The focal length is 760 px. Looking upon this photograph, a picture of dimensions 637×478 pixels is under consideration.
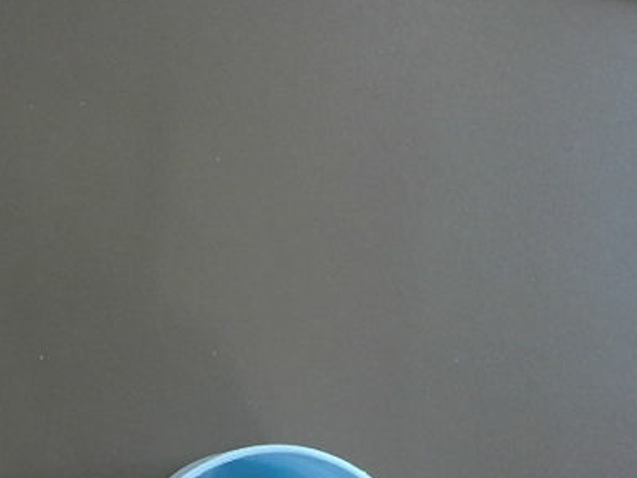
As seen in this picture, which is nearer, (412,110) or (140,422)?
(140,422)

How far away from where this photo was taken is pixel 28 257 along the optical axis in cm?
24.8

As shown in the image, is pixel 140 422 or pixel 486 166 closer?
pixel 140 422

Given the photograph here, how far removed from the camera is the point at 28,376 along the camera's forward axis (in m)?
0.241

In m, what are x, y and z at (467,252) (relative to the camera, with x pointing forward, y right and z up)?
(0.291, 0.055, -0.005)

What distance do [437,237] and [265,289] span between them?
0.225 ft

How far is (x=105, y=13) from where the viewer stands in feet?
0.889

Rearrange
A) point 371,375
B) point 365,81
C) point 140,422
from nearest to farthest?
1. point 140,422
2. point 371,375
3. point 365,81

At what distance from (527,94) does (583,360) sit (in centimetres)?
10.5

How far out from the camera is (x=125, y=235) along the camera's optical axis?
0.846ft

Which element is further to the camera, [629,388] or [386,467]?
[629,388]

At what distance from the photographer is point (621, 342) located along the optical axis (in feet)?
0.987

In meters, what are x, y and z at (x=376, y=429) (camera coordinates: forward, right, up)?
(0.269, 0.020, -0.067)

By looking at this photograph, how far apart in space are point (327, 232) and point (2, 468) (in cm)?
13.6

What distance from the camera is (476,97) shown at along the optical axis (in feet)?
0.998

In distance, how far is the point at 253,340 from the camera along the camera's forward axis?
0.263m

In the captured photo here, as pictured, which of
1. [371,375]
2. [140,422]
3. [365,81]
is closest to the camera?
[140,422]

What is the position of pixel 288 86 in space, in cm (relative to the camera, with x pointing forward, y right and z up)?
(28.4, -1.1, 5.6)

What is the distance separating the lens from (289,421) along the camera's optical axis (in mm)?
261

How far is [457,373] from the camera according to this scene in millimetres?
281

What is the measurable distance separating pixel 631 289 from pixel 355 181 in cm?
11.6

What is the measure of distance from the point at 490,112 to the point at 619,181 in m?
0.059

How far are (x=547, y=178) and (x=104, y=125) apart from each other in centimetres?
16.9
